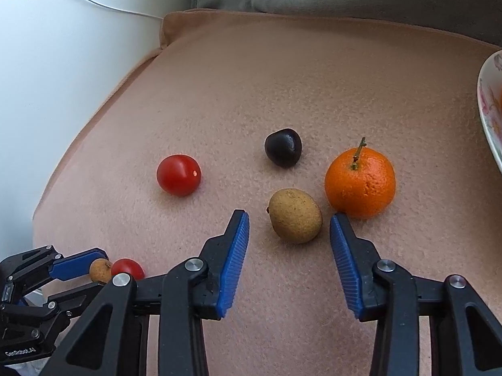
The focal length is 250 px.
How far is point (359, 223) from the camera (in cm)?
12.6
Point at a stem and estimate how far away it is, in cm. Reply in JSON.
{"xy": [355, 158], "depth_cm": 11.7}
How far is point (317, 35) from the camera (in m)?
0.236
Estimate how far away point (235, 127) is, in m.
0.194
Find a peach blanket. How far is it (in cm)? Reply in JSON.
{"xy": [285, 70], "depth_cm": 21.6}
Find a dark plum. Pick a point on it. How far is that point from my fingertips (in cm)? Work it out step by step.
Where the fingertips would meet: at (288, 223), depth ≈ 12.9 cm
Dark plum: at (283, 147), depth ≈ 15.2 cm
Forward = object depth − fingertip depth = 15.2 − 12.9 = 2.3 cm
Right of the fingertips ≈ -0.3 cm
Down from the fingertips ≈ -4.1 cm
Straight-line distance = √(forward² + right² + down²) = √(2.3² + (-0.3)² + (-4.1)²) = 4.7 cm
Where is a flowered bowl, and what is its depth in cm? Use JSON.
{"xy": [499, 159], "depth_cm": 8.9}
